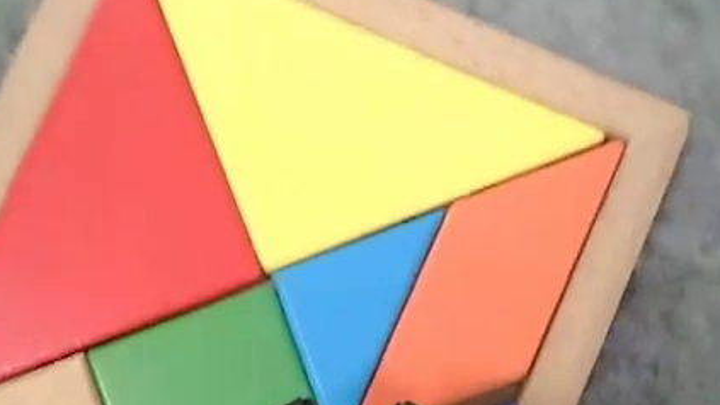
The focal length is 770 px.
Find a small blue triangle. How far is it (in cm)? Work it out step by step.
Position in the image: (344, 296)
Opposite edges: (273, 279), (391, 331)
Span in the image = √((391 − 273)² + (331 − 279)²) = 129 px
Real span ≈ 2.4 cm
Depth = focal length × real span / span in the image = 770 × 2.4 / 129 = 14.3 cm
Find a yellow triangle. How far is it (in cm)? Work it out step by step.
Position in the image: (348, 133)
Opposite edges: (269, 270), (372, 32)
Span in the image = √((372 − 269)² + (270 − 32)²) = 259 px
Real span ≈ 5.0 cm
Depth = focal length × real span / span in the image = 770 × 5.0 / 259 = 14.9 cm
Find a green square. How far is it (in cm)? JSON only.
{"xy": [188, 380], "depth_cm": 14.3}
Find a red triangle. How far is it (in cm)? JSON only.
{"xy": [116, 235], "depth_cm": 14.6}
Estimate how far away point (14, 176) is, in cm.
14.8
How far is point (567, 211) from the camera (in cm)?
14.7
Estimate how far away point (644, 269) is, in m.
0.156
